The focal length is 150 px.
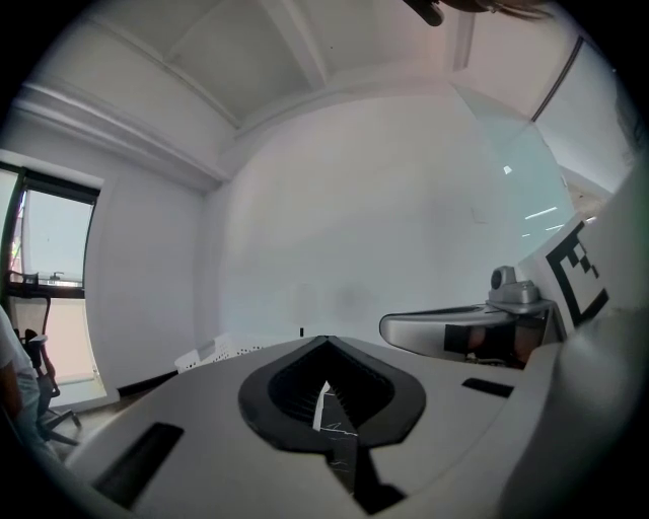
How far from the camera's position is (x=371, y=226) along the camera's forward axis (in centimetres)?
77.8

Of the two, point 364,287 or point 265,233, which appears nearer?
point 364,287

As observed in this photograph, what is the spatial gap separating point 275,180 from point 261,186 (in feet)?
0.44

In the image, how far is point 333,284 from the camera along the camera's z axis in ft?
2.67

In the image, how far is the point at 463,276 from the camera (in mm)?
603

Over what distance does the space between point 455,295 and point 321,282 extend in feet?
2.29

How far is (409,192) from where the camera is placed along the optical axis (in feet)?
2.38

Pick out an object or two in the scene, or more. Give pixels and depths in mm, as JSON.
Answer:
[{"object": "basket", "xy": [218, 352], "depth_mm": 386}]

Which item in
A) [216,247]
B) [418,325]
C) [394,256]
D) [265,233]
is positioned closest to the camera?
[418,325]

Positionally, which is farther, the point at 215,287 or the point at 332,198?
the point at 215,287

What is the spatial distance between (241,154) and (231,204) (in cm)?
55.6

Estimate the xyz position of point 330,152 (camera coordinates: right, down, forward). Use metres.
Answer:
(0.033, -0.716, 0.901)

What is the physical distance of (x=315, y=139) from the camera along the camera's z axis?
0.95 meters

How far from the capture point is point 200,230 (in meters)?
1.30

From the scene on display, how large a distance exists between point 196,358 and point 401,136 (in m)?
1.41

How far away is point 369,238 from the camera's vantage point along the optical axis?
2.543ft

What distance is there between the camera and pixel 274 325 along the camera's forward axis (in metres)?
0.91

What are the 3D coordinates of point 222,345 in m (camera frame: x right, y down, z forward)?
(-0.339, 0.284, 0.412)
